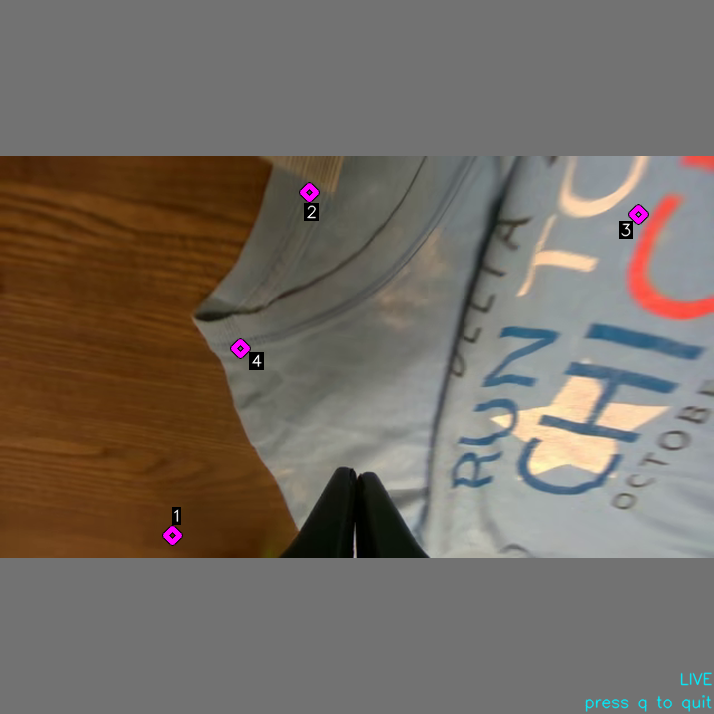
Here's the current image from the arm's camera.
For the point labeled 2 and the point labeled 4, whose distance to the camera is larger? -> The point labeled 4
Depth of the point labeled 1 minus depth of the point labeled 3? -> 156 mm
